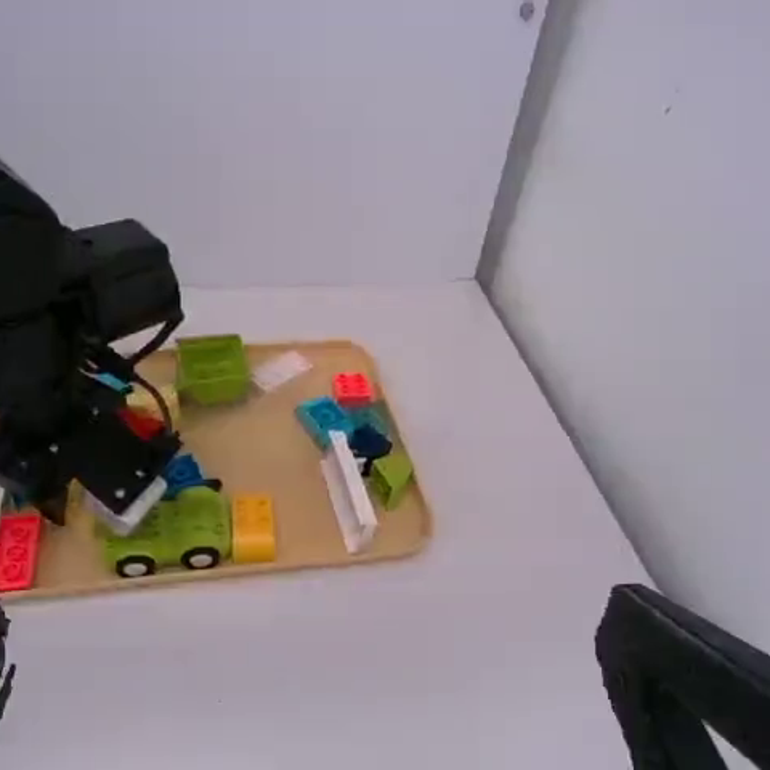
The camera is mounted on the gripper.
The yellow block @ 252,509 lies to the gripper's left.
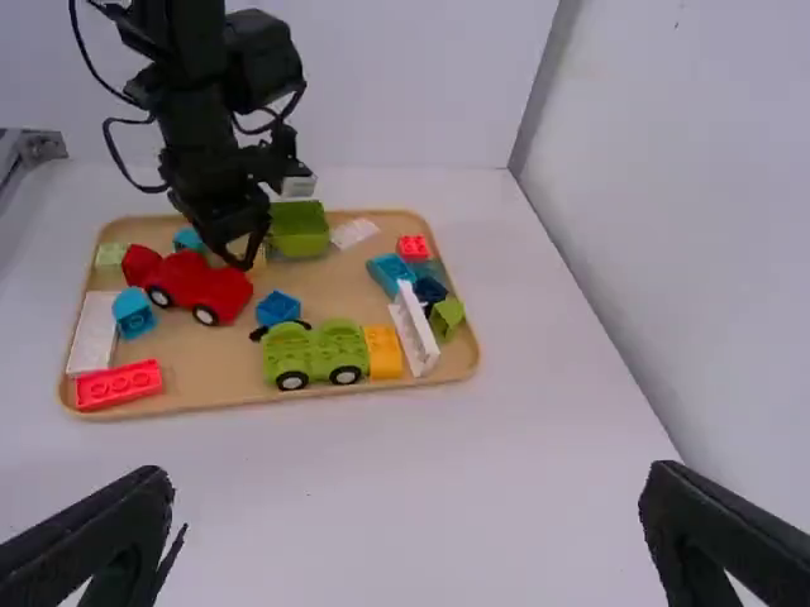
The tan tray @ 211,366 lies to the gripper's left.
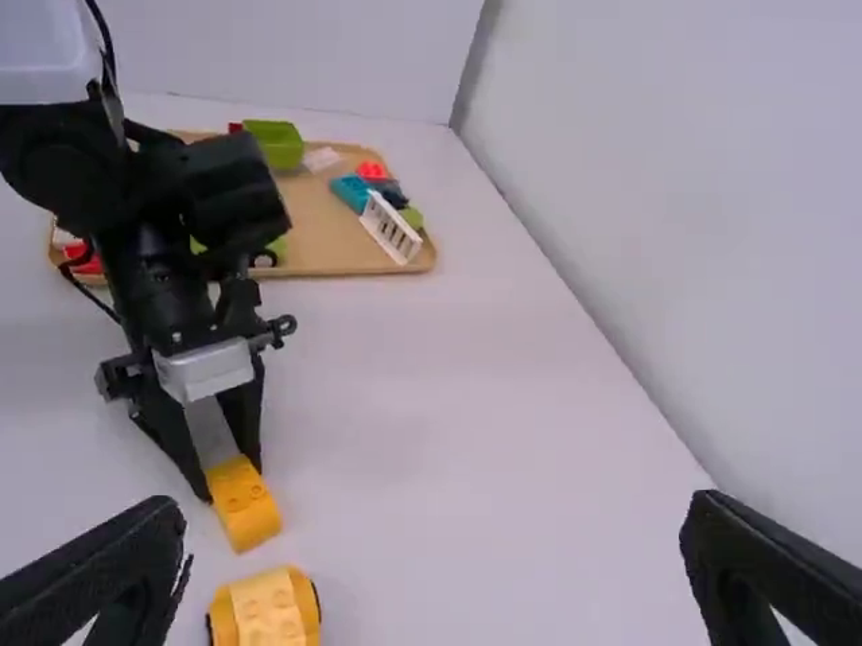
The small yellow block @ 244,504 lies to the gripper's left.
